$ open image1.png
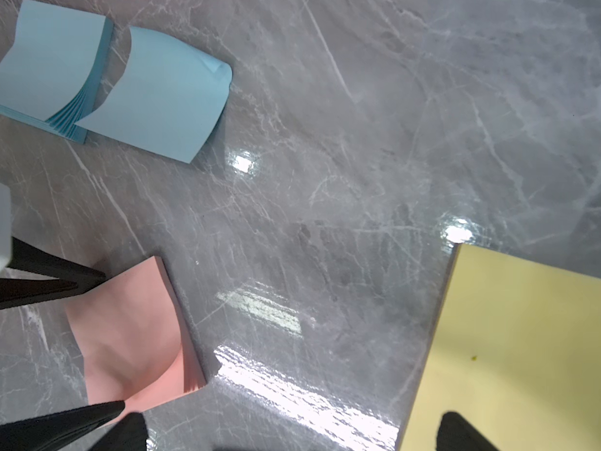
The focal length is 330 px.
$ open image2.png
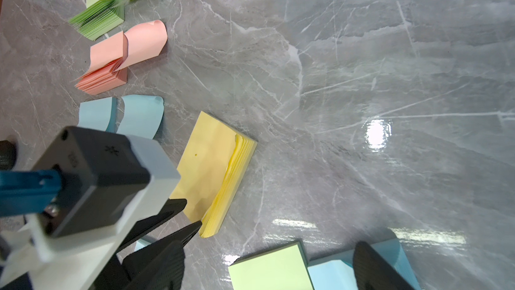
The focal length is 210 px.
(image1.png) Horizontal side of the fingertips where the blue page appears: left
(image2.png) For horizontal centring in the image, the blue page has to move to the right.
